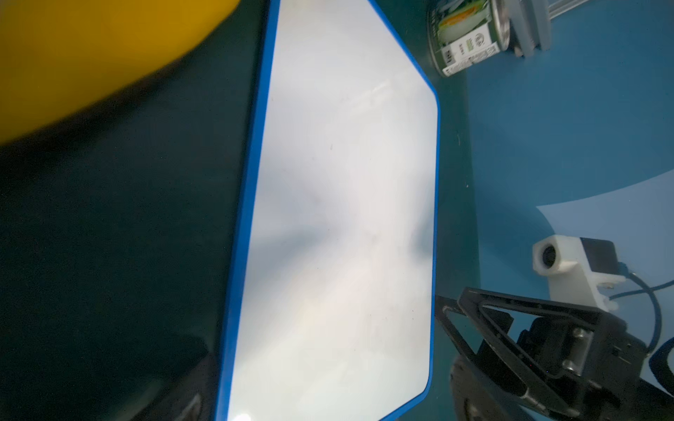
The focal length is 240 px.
what correction lines the end effector up with the tin can @ (470, 35)? horizontal and vertical -> 138 mm to the right and 137 mm up.
how far forward must the claw go to be level with the tin can @ (470, 35) -> 230 mm.
